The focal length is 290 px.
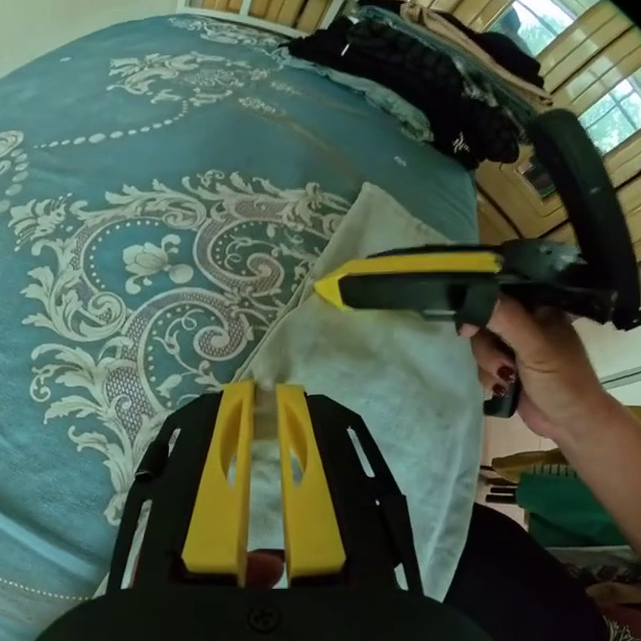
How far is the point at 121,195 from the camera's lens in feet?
0.90

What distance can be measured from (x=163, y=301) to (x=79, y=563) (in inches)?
9.48

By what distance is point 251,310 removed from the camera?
10.88 inches

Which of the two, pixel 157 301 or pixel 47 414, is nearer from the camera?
pixel 47 414

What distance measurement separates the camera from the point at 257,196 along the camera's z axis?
0.35 m

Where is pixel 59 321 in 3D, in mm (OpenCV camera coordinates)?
(-225, -15, 195)

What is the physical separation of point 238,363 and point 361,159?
42.2cm

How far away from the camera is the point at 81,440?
0.17m

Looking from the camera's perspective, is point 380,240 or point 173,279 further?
point 380,240

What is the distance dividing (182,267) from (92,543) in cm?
26.1

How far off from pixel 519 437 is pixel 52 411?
2.05m

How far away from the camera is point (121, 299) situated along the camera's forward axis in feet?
0.75

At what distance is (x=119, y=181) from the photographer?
0.28 metres

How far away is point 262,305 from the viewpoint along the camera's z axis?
283mm

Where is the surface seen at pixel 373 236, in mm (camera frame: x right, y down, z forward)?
(71, -113, 392)

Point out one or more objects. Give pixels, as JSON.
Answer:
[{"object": "light blue jeans", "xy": [386, 400]}]

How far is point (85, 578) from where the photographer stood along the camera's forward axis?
114 mm

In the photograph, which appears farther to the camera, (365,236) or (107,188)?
(365,236)
